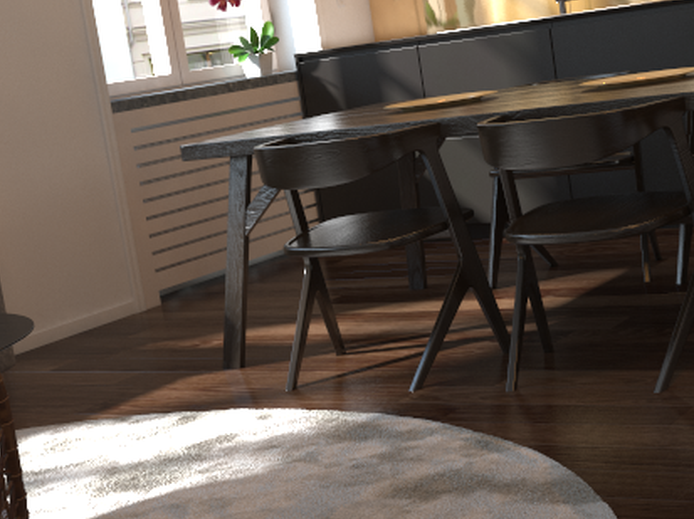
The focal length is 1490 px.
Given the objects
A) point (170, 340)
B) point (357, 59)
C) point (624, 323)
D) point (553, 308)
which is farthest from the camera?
point (357, 59)

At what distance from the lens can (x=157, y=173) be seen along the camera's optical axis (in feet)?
19.4

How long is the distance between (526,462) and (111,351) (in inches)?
91.5

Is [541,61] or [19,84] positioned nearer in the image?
[19,84]

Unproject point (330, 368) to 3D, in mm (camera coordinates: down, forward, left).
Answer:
(313, 4265, 47)

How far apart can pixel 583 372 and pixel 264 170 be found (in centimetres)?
99

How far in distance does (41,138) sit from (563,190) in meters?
2.09

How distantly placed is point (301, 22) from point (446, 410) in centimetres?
362

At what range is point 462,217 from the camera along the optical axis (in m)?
3.97

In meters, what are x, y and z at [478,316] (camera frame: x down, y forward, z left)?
(0.18, 4.69, -0.42)

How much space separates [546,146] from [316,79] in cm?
328

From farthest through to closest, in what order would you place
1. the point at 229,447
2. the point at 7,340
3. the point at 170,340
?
1. the point at 170,340
2. the point at 229,447
3. the point at 7,340

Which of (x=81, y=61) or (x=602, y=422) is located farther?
(x=81, y=61)

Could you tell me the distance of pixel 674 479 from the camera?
2818 millimetres

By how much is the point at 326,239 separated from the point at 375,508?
1.26 meters

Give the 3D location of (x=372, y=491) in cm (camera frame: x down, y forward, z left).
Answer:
(47, 303, -5)

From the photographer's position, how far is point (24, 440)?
3.92 metres

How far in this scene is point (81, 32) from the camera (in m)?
5.62

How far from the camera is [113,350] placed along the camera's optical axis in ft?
16.7

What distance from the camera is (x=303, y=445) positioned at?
3445mm

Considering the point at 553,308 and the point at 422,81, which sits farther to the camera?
the point at 422,81

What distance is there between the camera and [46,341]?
5.39 meters

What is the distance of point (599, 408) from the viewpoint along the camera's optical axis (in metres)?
3.40
